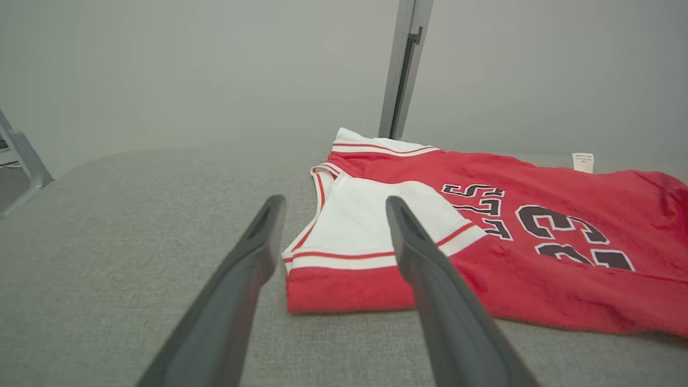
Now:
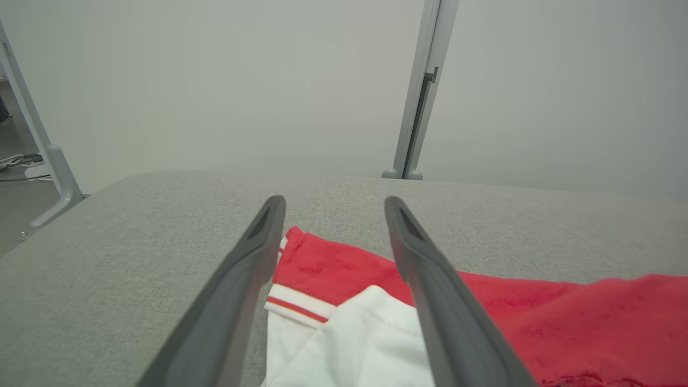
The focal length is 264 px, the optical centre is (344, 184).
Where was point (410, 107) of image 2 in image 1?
[395, 71]
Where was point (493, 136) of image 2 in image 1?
[481, 99]
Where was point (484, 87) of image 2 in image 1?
[472, 47]
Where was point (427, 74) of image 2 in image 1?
[411, 35]
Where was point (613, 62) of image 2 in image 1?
[606, 16]
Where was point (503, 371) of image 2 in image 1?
on the gripper
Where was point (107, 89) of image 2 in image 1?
[63, 64]
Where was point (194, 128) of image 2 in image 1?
[164, 102]
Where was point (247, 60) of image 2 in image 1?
[213, 23]
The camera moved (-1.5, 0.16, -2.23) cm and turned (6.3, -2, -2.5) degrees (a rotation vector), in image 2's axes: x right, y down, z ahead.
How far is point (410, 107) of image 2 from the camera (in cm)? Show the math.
Same point in image 1: (395, 71)
Lens distortion: small
Without the rotation = (395, 71) rotated by (-6.3, 2, 2.5) degrees = (407, 106)
Shift in x = 407 - 410 = -3 px, too small to triangulate
Depth by eye ≈ 64.5 cm
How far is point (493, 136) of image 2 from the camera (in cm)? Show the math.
Same point in image 1: (481, 99)
Lens distortion: small
Without the rotation = (481, 99) rotated by (-6.3, 2, 2.5) degrees = (492, 135)
Shift in x = 492 - 493 = -1 px, too small to triangulate
Depth by eye ≈ 67.3 cm
